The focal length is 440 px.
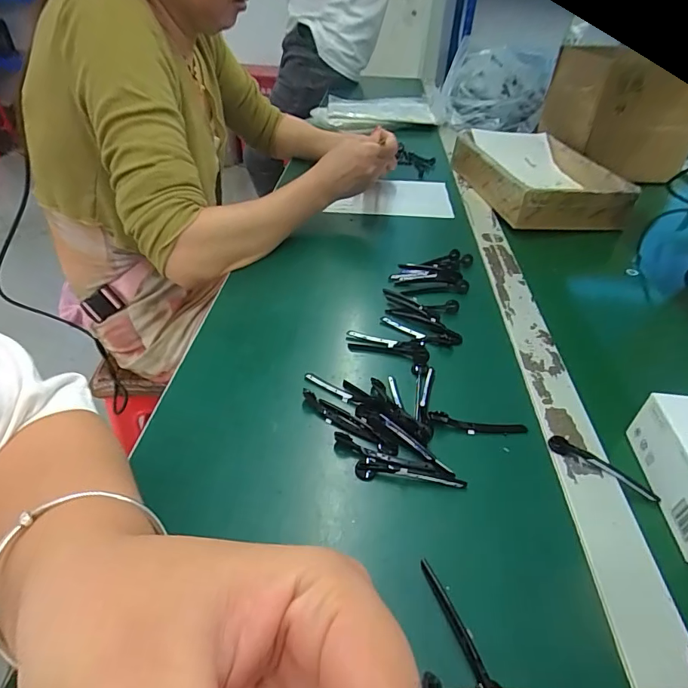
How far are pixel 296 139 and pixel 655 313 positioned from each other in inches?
25.18

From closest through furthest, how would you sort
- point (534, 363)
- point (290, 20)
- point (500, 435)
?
point (500, 435) < point (534, 363) < point (290, 20)

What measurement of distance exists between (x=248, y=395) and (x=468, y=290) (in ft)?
0.863

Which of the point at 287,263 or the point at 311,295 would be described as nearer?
the point at 311,295

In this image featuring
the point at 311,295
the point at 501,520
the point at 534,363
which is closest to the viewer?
the point at 501,520

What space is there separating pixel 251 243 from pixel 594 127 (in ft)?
2.010

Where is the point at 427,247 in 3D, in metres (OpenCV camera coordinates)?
(0.108, -0.125, 0.573)

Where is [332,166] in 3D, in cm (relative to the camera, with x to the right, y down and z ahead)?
(-1.5, -22.3, 55.3)

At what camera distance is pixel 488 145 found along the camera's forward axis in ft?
2.452

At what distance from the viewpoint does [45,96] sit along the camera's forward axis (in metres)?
0.515

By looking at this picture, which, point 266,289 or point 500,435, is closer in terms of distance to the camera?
point 500,435

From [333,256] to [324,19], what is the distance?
3.159 feet

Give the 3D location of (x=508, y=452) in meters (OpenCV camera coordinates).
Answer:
(0.119, 0.079, 0.320)

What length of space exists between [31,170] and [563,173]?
797mm

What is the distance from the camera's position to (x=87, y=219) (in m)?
0.584

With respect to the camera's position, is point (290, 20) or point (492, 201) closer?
point (492, 201)

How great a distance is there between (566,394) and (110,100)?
521 mm

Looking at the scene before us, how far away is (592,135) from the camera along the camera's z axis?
0.736 m

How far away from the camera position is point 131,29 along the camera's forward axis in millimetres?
459

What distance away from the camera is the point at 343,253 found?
1.838ft

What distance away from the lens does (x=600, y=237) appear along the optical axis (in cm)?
63.4

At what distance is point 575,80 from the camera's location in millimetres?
714

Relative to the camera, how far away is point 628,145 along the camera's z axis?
0.719 m
